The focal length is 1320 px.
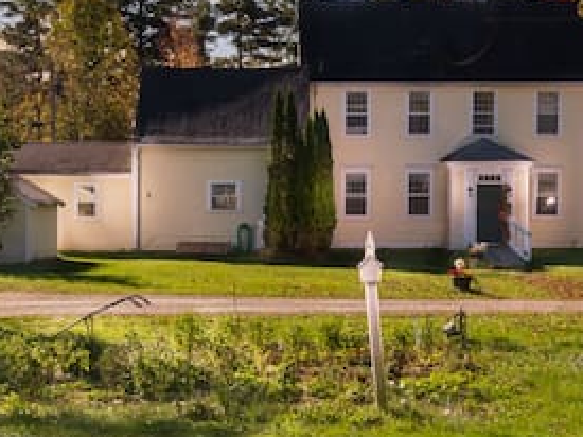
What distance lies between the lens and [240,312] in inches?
773

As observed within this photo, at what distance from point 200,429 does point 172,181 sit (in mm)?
27222

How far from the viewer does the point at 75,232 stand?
38639mm

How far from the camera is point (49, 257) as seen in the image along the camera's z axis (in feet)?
108

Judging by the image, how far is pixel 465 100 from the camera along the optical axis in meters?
37.3

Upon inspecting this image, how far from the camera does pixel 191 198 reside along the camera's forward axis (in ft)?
125

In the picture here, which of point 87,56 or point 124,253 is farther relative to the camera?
point 87,56

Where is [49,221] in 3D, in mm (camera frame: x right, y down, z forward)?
(-5957, 102, 33148)

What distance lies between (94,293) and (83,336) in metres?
8.05

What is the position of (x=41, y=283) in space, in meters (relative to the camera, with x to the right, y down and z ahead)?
(-4.88, 1.28, 26.16)

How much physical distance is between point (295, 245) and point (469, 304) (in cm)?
1180

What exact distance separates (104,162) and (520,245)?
41.2 feet

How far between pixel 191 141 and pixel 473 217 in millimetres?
8412

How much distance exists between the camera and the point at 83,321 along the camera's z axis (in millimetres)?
17686

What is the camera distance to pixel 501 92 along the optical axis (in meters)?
37.2

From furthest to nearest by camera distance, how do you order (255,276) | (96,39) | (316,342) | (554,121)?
(96,39), (554,121), (255,276), (316,342)

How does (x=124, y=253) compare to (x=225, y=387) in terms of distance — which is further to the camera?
(x=124, y=253)

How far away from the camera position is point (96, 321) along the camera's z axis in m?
18.4

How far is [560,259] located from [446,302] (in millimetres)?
11208

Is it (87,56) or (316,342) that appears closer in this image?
(316,342)

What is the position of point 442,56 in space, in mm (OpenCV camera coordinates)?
(4204, -4505, 36923)

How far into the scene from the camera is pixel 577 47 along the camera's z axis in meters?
37.2

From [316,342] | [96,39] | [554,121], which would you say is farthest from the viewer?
[96,39]
